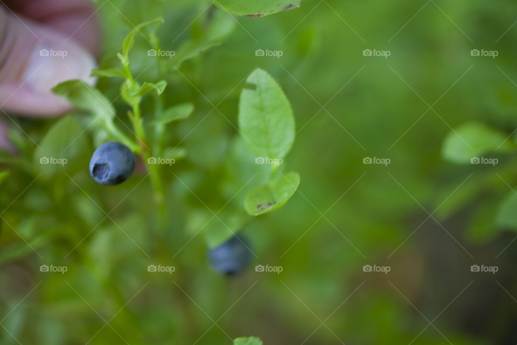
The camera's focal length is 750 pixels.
**Question:** How far back from the lens is the green leaf located at [265, 117]? Write numbers in words.
**Answer:** thirteen centimetres

**Question:** What's the length of the vector from the green leaf located at [265, 117] to the green stem located at [146, 149]? Write numbers in words.
**Answer:** two centimetres

**Question:** Estimate the distance between the camera and pixel [20, 55]. Write numbers in words.
**Answer:** fifteen centimetres

**Question:** what is distance of the green stem located at [146, 149] to the camera
Write numbers in words.
**Answer:** thirteen centimetres

**Question:** How far into the scene is the blueberry located at [112, 164], counting from the camera? Write numbers in words.
**Answer:** thirteen centimetres

**Question:** Give me the depth of pixel [201, 159]. Write numbers in words.
**Answer:** fifteen centimetres

**Question:** Pixel [48, 203] is how far from the blueberry located at [112, 164]? Write numbers in words.
**Answer:** three centimetres

